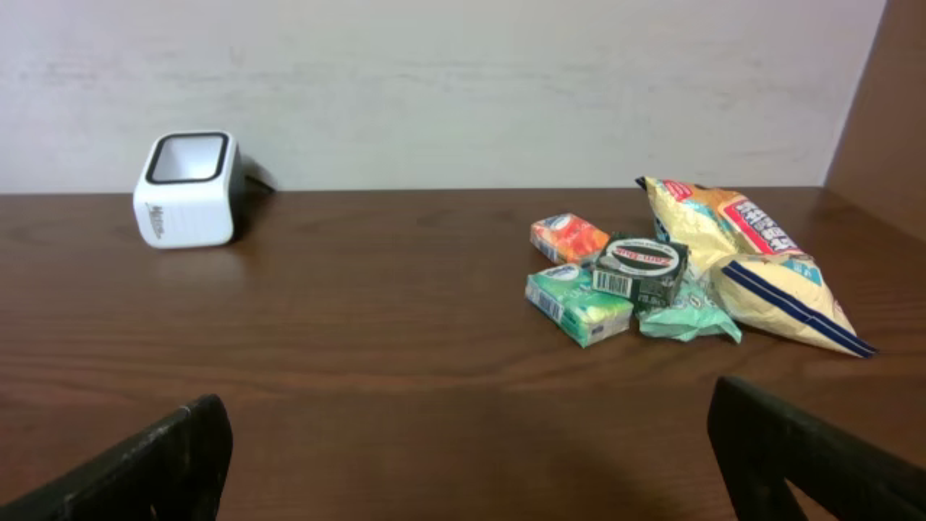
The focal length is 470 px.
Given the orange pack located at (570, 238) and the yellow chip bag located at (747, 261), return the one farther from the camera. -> The orange pack lies farther out.
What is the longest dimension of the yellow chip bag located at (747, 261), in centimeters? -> Maybe 19.6 centimeters.
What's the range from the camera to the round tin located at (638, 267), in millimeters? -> The round tin located at (638, 267) sits about 366 millimeters away.
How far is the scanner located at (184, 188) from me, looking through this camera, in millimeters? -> About 437 millimeters.
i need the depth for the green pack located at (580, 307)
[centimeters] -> 36.0 centimeters.
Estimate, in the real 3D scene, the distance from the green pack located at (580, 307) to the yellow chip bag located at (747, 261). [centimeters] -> approx 12.6 centimeters
